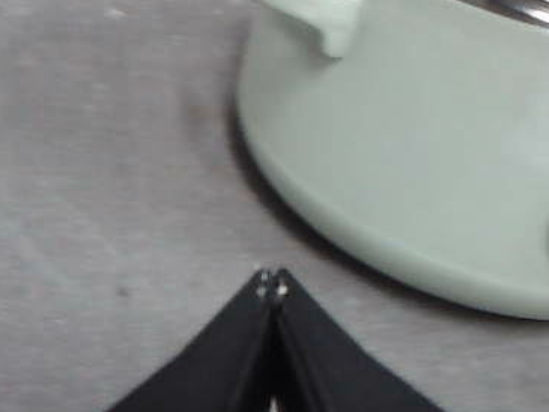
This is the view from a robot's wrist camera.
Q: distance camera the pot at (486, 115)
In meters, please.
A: Roughly 0.227 m.
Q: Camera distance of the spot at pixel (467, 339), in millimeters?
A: Its depth is about 288 mm.
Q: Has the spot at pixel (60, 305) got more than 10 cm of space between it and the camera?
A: Yes
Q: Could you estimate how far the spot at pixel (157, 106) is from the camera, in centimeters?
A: Roughly 38.3 cm from the viewpoint.
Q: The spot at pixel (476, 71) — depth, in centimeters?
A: Roughly 22.2 cm from the viewpoint.
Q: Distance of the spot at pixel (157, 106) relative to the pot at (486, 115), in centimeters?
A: Looks like 20.9 cm.
